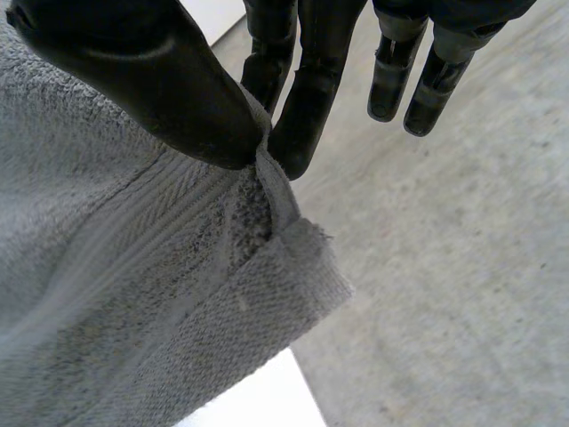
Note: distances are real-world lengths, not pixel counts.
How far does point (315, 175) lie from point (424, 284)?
0.31m

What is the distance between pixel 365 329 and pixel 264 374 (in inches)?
7.80

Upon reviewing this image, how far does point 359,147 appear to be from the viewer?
0.73m

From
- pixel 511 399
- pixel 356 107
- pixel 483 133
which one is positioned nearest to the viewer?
pixel 511 399

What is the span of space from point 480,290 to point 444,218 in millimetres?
132

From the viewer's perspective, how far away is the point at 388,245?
0.65m

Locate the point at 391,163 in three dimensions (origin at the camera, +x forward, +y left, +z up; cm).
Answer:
(68.8, -21.7, 9.3)

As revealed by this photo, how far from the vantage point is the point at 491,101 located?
632 mm

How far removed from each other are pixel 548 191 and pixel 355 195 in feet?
1.05

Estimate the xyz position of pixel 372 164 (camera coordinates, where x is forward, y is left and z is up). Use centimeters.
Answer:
(70.6, -18.3, 9.4)

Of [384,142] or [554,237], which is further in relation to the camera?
[384,142]

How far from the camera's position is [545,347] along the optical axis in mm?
512

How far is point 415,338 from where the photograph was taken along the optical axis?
23.29 inches

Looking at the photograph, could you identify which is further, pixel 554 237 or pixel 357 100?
pixel 357 100

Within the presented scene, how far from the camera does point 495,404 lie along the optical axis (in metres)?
0.52

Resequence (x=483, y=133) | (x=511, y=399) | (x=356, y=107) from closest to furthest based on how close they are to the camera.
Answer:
(x=511, y=399) < (x=483, y=133) < (x=356, y=107)

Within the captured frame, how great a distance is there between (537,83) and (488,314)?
40.8 centimetres

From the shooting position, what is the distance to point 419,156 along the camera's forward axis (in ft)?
2.19

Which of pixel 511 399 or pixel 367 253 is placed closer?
pixel 511 399

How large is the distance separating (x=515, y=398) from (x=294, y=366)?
0.35m

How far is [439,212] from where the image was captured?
625mm

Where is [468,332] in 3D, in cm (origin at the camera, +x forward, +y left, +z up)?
(55.9, -30.2, -19.6)

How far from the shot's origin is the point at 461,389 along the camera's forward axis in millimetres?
545
